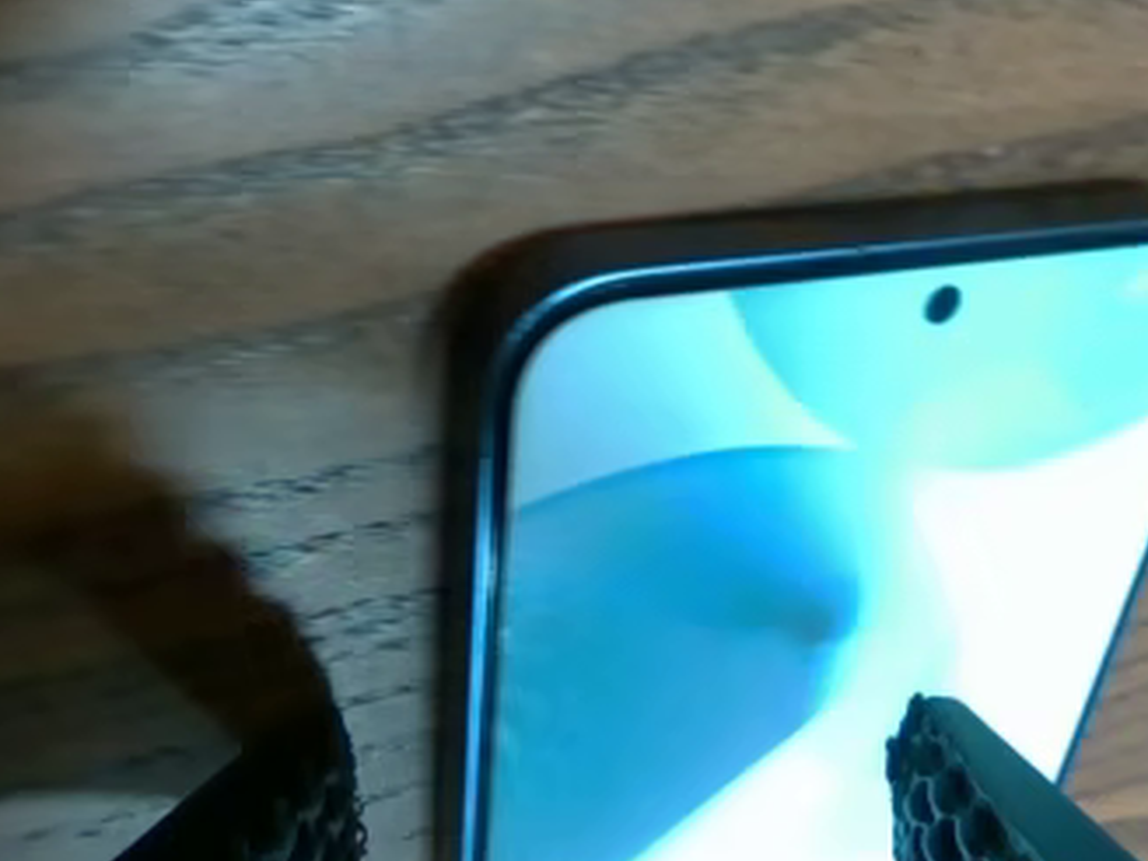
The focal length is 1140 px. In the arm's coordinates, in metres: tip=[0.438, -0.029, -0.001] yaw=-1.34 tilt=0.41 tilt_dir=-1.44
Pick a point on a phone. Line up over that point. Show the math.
Phone: at (831, 418)
Spot straight below the gripper: (565, 758)
Gap right in the image ≈ 0.022 m
Gap up in the image ≈ 0.029 m
Image right, in the arm's axes = (cos(yaw), sin(yaw)) = (cos(-1.34), sin(-1.34)) = (0.229, -0.973)
Image up, in the arm's axes = (-sin(yaw), cos(yaw)) = (0.973, 0.229)
Move = gap right · image right + gap up · image up = 0.022 · (0.229, -0.973) + 0.029 · (0.973, 0.229) = (0.033, -0.015) m
Target = tip + move = (0.438, -0.029) + (0.033, -0.015) = (0.471, -0.044) m
Length of the move = √(0.033² + (-0.015)²) = 0.036 m
Lined up before moving (within 0.02 m)? 0.036 ≥ 0.02, so no
